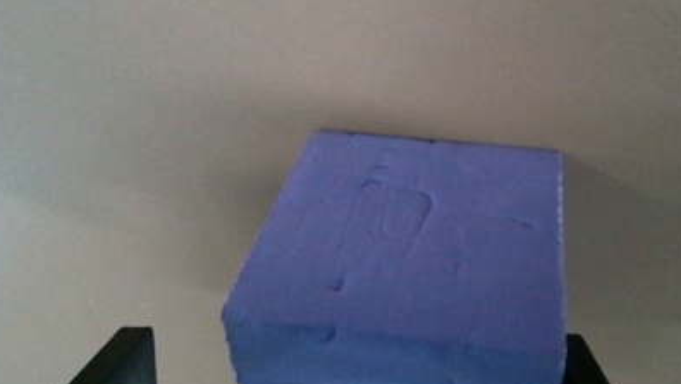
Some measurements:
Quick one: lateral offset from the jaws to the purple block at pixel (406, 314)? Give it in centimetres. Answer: Roughly 1.3cm right.
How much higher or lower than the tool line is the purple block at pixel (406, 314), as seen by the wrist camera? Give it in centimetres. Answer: You need 3.2cm up.
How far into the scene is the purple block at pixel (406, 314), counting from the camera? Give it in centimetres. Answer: It's about 11.6cm away.
